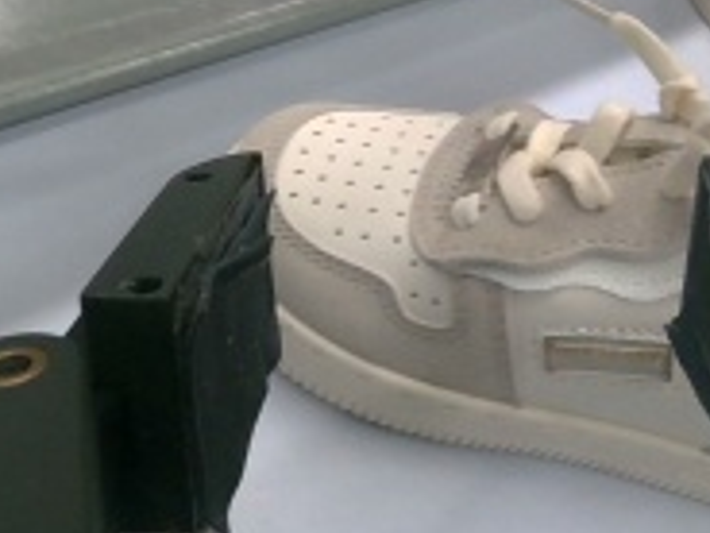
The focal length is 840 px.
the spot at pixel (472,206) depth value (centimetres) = 16
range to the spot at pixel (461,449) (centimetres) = 19
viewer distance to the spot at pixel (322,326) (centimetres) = 18
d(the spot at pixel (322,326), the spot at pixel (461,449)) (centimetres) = 4
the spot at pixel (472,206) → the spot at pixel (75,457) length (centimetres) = 11
